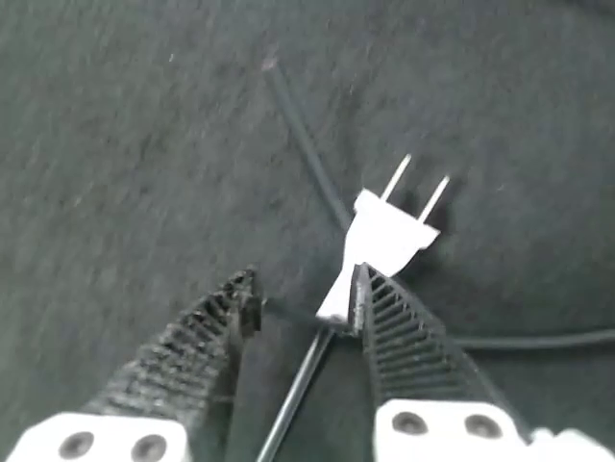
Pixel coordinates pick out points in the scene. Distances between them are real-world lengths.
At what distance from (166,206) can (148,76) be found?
0.047 meters

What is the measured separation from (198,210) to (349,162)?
0.053 meters

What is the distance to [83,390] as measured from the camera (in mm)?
147

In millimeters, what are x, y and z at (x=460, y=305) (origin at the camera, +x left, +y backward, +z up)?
(-48, -132, -24)

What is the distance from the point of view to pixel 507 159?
0.134 m

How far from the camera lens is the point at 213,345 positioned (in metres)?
0.098

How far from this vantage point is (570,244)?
0.422ft

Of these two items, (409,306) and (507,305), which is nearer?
(409,306)

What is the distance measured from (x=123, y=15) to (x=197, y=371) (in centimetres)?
13.3

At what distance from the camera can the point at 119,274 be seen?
0.489 ft

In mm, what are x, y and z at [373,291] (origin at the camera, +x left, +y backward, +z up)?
(-19, -116, -18)

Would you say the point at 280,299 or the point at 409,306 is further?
the point at 280,299

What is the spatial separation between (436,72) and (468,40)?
0.014 metres

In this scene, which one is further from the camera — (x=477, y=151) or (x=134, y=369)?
(x=477, y=151)

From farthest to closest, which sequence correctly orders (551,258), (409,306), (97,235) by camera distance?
(97,235) > (551,258) > (409,306)

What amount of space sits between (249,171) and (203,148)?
1.8 cm

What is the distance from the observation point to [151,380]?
8.7 centimetres

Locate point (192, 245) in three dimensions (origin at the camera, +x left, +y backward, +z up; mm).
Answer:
(37, -146, -7)

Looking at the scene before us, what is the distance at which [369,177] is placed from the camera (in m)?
0.139

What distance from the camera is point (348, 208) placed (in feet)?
0.457

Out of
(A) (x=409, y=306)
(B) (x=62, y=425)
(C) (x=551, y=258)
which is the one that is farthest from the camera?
(C) (x=551, y=258)

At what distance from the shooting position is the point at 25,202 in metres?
0.158
